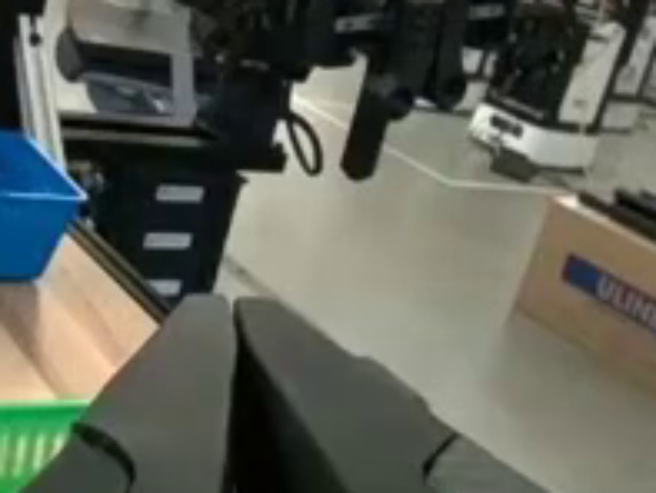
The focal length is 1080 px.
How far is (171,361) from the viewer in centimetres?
8.8

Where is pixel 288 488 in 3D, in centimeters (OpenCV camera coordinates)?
(-0.3, 1.8, 8.2)

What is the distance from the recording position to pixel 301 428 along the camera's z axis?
80 millimetres

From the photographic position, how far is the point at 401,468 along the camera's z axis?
0.072m

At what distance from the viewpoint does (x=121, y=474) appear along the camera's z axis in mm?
68

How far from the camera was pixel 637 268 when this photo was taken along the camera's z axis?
9.311ft

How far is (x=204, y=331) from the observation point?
95 mm

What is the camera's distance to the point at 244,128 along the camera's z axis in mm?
926

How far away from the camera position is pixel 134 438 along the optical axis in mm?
73

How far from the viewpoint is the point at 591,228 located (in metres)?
2.927
